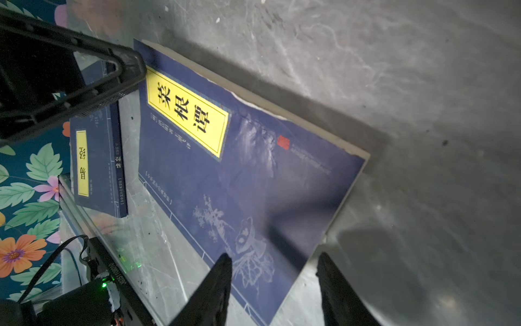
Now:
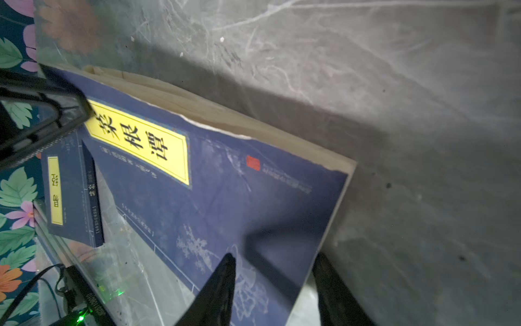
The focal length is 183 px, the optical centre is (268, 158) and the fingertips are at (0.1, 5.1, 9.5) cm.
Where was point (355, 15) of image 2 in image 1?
out of view
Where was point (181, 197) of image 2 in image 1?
[207, 169]
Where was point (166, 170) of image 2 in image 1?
[202, 142]
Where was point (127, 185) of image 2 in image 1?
[159, 153]
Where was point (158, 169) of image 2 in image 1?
[194, 140]
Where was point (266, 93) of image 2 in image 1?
[309, 53]
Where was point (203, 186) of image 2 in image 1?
[233, 160]
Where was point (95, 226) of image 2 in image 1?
[120, 198]
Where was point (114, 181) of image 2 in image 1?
[148, 149]
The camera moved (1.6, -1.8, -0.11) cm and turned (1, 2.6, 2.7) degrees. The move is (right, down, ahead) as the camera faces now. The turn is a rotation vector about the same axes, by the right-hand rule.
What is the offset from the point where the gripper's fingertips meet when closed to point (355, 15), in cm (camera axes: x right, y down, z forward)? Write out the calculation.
Same point in image 1: out of view, so can't triangulate
Depth by eye: about 7.6 cm
Right of the camera: about 3.6 cm
Down from the camera: about -5.6 cm
From the fingertips = (right, down, depth) - fingertips = (3.6, -5.6, 7.6) - (0.1, 5.1, 9.5) = (3.5, -10.7, -1.9) cm
If I closed now, would that point be between the fingertips? no
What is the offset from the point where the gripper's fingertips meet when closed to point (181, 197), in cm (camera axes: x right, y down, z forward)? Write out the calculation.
Same point in image 1: (207, 169)
Lens distortion: small, but non-square pixels can throw off triangulation
Depth by eye: about 12.8 cm
Right of the camera = (x - centre x) * depth / focal length = (181 - 268) * 12.8 / 183 = -6.1 cm
Down from the camera = (y - centre y) * depth / focal length = (197 - 158) * 12.8 / 183 = 2.7 cm
From the fingertips = (right, down, depth) - fingertips = (-6.1, 2.7, 12.8) - (0.1, 5.1, 9.5) = (-6.2, -2.4, 3.3) cm
If I closed now, would that point be between the fingertips? no
